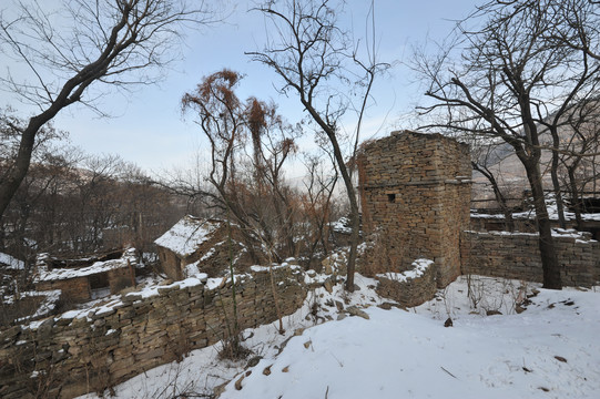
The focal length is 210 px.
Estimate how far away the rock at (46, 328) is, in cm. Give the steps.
Opposite edges: (47, 318), (43, 339)
True size ≈ 32.8 cm
Size in the image = sqrt((47 - 43)^2 + (339 - 318)^2) = 21 px
Distance = focal length * true size / size in the image = 210 * 32.8 / 21 = 328.0 cm
